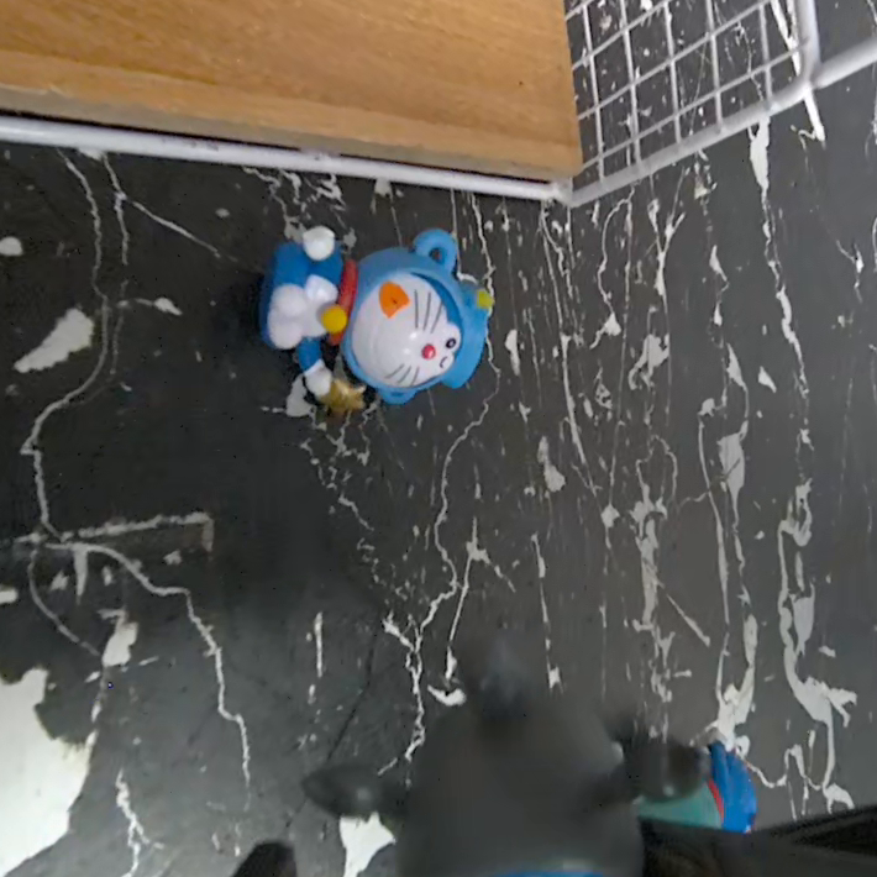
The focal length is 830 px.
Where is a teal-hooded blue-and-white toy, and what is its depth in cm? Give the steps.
Location: (379, 321)
Edge pixels: (260, 317), (486, 322)
Apparent span = √((486 - 260)² + (322 - 317)²) = 226 px
Real span ≈ 4.6 cm
Distance from the camera = focal length × real span / apparent span = 830 × 4.6 / 226 = 16.9 cm
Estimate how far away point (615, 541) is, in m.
0.236
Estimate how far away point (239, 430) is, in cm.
17.1
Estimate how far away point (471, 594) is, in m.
0.203
